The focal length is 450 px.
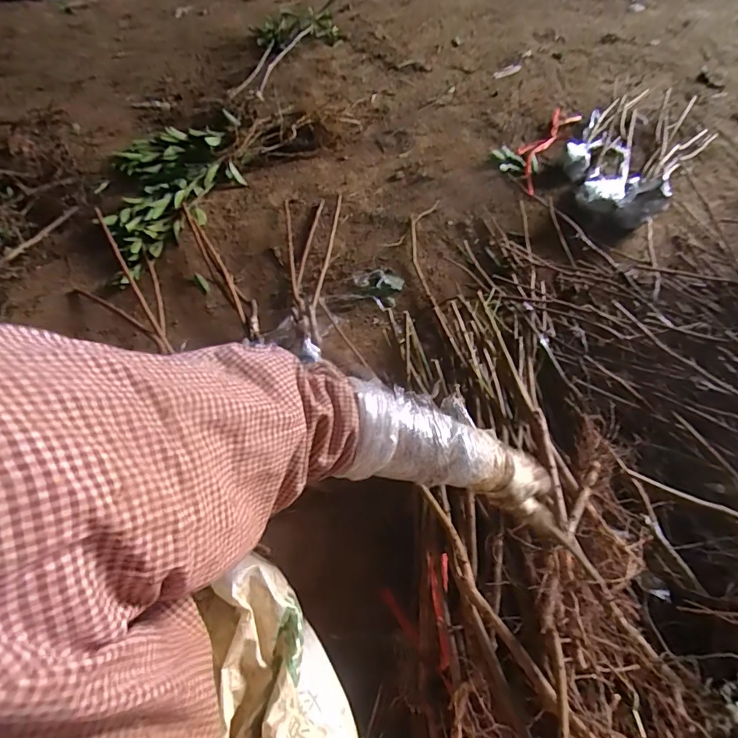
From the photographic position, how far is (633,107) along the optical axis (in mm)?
1362

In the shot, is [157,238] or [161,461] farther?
[157,238]

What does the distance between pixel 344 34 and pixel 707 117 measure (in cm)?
134.2

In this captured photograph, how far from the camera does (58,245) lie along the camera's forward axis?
1179 millimetres

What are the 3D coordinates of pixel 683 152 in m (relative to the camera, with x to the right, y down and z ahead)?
(0.941, -0.651, 1.256)

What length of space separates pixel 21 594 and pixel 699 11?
8.410 feet

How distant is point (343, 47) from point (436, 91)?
0.449m

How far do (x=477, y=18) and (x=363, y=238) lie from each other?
1.334m

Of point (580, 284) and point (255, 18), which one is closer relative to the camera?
point (580, 284)

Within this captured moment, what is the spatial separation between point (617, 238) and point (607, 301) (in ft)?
0.915

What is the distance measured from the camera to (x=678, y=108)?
1.356 meters

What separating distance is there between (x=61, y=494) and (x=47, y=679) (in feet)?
0.176

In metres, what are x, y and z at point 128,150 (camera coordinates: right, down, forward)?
(-0.719, -0.658, 1.322)

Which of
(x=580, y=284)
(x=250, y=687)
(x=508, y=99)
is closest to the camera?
(x=250, y=687)

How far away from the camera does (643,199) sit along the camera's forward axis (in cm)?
107.1

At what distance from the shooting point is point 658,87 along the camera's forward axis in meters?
1.436

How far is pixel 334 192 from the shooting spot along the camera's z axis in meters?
1.288

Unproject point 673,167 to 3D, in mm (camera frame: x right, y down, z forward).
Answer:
(875, -579, 1208)

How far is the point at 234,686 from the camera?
0.365 meters

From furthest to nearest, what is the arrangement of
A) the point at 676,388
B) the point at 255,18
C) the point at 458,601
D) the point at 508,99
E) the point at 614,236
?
the point at 255,18
the point at 508,99
the point at 614,236
the point at 676,388
the point at 458,601

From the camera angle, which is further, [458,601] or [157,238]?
[157,238]

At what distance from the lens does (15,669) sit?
13.8cm

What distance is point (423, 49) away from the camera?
5.319 feet
